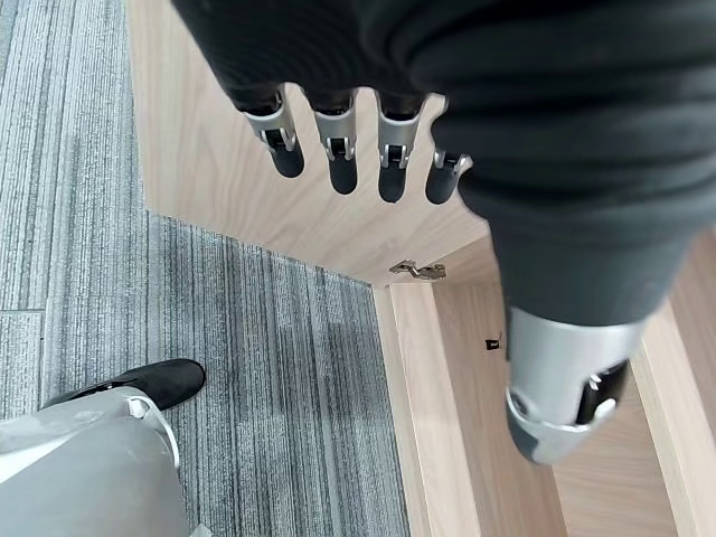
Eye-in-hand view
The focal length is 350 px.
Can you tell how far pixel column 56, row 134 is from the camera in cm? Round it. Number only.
53
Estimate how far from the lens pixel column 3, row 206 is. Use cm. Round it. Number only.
48
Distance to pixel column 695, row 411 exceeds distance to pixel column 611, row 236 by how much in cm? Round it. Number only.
26
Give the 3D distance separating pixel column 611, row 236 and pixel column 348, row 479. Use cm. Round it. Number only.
64
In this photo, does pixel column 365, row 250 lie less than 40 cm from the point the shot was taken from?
no
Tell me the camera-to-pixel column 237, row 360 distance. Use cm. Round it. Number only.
57
